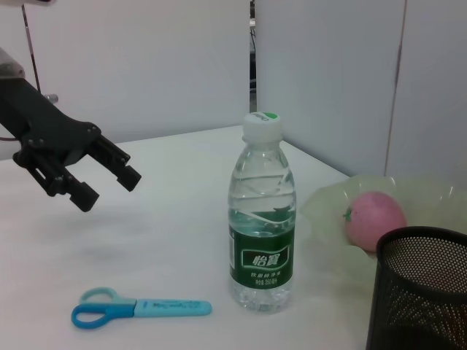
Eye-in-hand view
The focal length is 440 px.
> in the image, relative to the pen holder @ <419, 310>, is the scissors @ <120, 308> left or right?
left
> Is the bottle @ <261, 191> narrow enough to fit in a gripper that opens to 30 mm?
no
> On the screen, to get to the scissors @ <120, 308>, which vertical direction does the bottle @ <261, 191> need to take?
down
